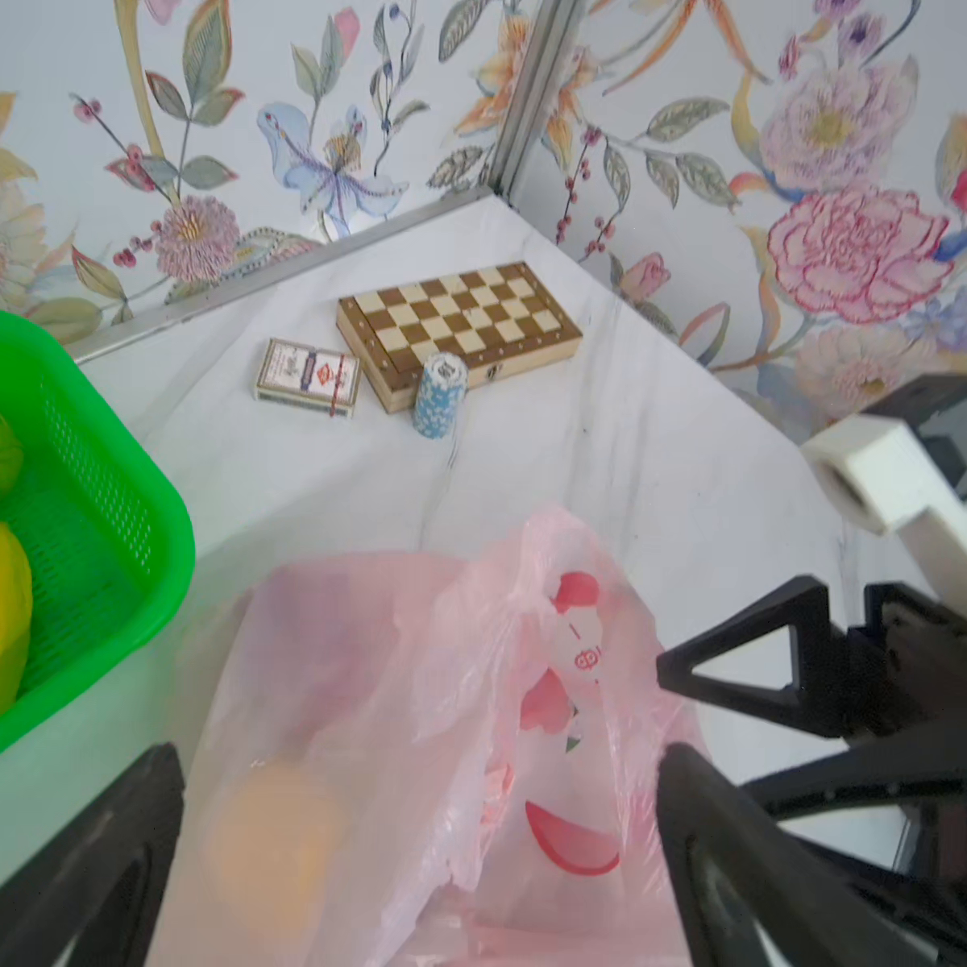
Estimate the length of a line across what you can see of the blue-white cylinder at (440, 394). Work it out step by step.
Actual size: about 7.5 cm
Edges: (426, 437), (454, 354)
Apparent size = sqrt((454 - 426)^2 + (437 - 354)^2) = 88 px
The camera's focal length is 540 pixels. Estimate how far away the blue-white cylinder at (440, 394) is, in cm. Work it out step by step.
Distance from the camera = focal length * actual size / apparent size = 540 * 7.5 / 88 = 46.0 cm
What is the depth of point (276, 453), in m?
0.468
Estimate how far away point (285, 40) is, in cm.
47.7
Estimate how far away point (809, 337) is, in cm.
63.1
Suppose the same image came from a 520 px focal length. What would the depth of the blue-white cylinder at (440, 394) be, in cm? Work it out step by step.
Distance from the camera = focal length * actual size / apparent size = 520 * 7.5 / 88 = 44.3 cm
